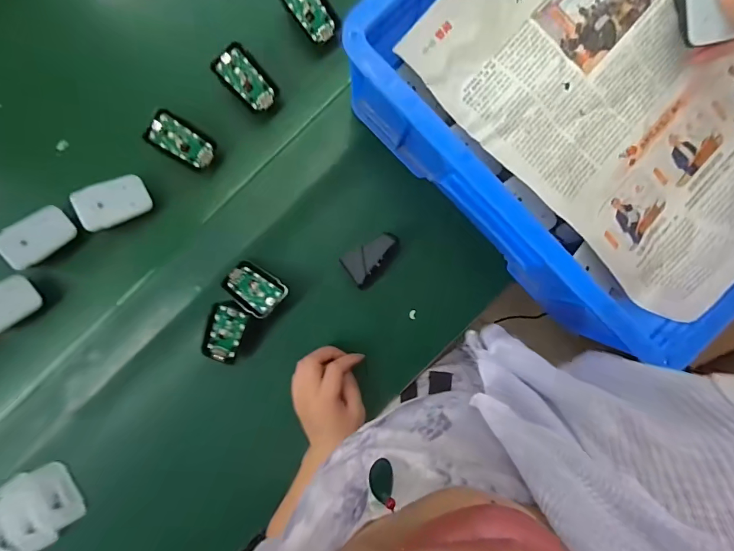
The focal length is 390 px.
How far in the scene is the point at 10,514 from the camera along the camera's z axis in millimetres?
406

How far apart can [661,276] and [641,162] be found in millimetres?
112

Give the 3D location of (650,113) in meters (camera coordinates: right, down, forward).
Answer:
(0.268, -0.153, 0.370)

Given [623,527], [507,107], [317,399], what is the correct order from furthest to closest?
[317,399] → [507,107] → [623,527]

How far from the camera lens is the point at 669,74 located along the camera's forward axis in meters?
0.365

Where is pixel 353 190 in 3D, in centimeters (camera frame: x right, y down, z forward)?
(-1.5, -9.7, 44.7)

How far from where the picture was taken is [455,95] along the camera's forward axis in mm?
348

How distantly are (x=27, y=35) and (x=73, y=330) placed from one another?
0.459 metres

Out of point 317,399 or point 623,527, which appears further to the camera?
point 317,399

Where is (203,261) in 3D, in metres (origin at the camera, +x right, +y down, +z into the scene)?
(-0.194, -0.016, 0.464)

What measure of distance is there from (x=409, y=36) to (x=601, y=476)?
0.338 m

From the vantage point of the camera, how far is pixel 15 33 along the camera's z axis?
0.544 meters

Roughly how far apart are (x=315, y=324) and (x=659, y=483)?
13.96 inches

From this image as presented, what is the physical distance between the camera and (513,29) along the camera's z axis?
353 millimetres

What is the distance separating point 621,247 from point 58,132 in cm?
87.6

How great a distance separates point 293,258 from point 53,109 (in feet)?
1.856

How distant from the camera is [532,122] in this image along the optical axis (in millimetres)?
359

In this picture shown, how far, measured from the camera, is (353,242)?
1.511ft

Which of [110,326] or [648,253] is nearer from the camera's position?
[648,253]

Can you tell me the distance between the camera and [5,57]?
542 mm

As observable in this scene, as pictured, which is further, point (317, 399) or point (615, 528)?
point (317, 399)

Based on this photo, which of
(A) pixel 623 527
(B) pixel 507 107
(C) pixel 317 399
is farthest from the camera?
(C) pixel 317 399

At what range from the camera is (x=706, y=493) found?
0.154m
